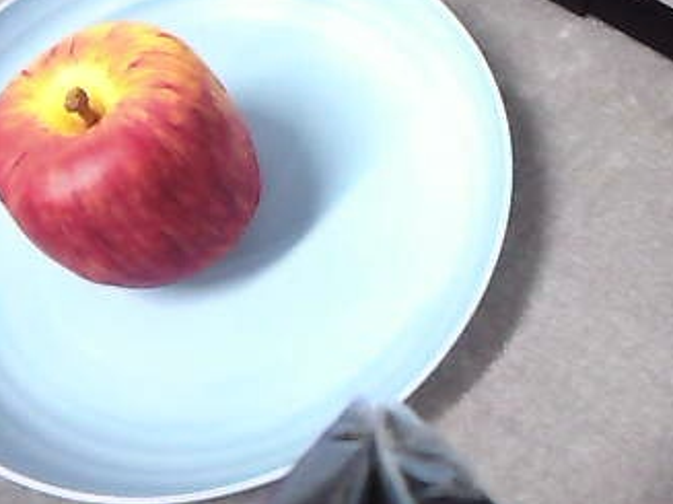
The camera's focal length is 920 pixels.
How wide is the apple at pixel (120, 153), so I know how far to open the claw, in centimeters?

6.7 cm

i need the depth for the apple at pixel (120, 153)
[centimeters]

23.8 cm

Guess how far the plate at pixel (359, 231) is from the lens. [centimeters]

29.7 cm

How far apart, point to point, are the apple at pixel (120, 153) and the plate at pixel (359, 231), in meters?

0.086 m

